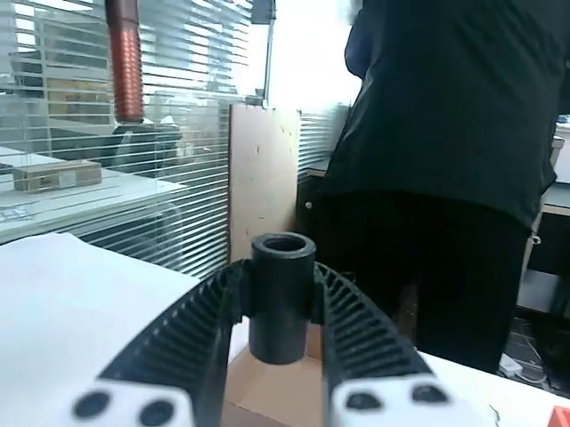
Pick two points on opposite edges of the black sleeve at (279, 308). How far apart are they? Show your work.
True size ≈ 4.6 cm
Edge pixels: (279, 364), (281, 233)
Size in pixels = √((281 − 279)² + (364 − 233)²) = 131 px
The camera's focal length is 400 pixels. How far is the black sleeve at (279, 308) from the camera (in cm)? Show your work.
Distance = focal length × true size / size in pixels = 400 × 4.6 / 131 = 14.0 cm
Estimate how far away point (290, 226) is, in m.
1.540
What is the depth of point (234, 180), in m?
1.184
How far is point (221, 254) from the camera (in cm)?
125.6
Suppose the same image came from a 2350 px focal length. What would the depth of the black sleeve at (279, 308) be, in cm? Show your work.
Distance = focal length × true size / size in pixels = 2350 × 4.6 / 131 = 82.5 cm
